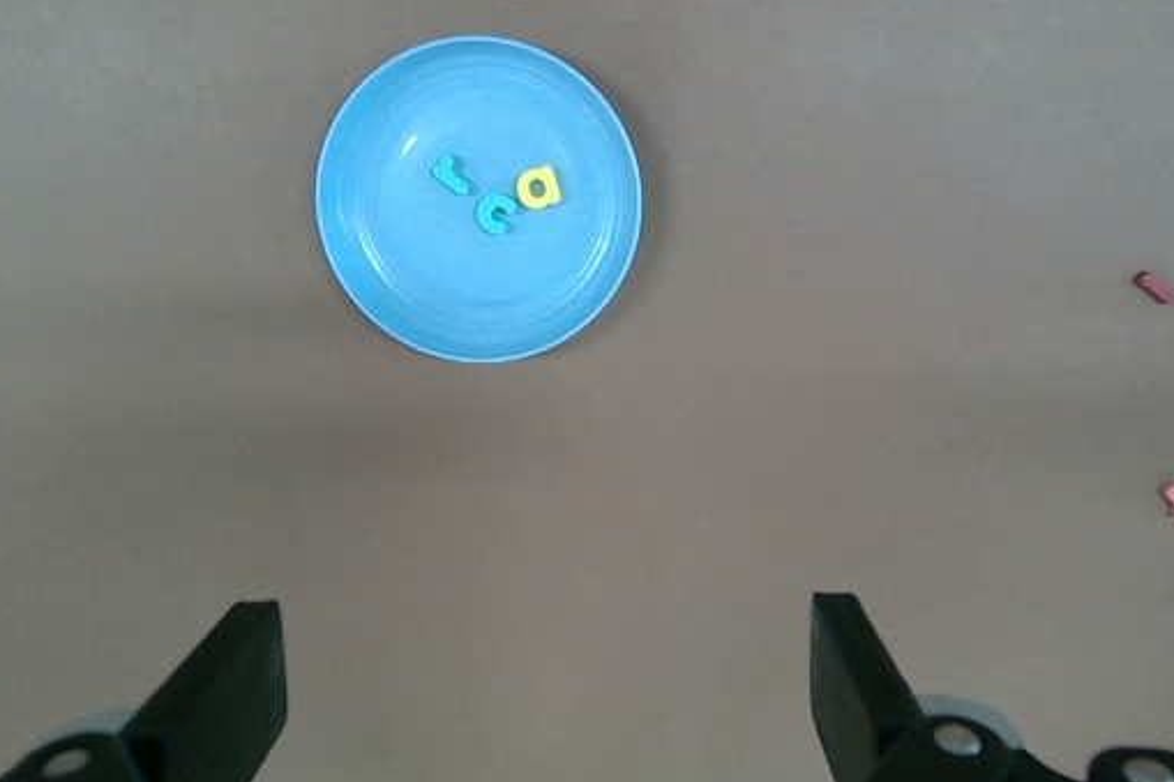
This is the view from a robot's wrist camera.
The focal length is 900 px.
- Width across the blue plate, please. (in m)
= 0.197
